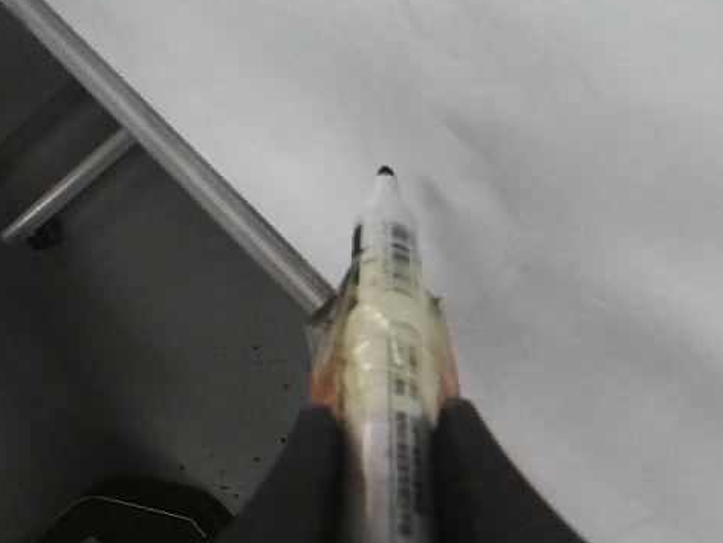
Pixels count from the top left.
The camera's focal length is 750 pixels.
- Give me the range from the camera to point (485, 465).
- Its depth is about 0.093 m.
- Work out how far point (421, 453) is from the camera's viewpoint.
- Maybe 0.104 m.
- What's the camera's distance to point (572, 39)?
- Close to 0.164 m.
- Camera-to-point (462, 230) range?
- 0.217 m from the camera.
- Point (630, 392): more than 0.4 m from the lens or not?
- No
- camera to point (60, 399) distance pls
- I'd say 1.189 m.
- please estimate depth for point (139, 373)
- The depth is 1.184 m.
